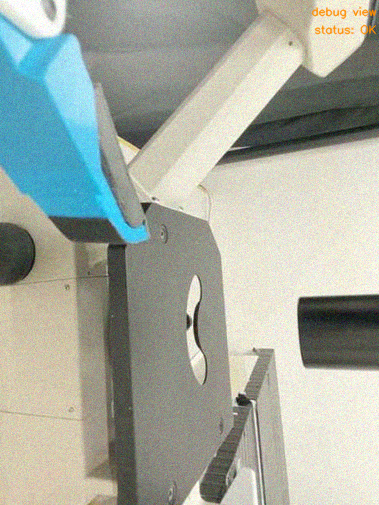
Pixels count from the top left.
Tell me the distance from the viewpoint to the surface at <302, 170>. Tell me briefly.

About 985 mm.

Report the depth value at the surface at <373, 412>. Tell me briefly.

Depth: 914 mm.

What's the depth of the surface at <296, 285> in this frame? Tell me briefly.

I'd estimate 978 mm.

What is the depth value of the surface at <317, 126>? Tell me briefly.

977 mm, roughly.

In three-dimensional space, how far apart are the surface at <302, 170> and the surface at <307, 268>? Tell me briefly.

roughly 250 mm

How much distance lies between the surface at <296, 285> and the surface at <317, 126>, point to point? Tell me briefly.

Looks like 408 mm.

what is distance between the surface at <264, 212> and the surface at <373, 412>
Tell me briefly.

Roughly 539 mm.

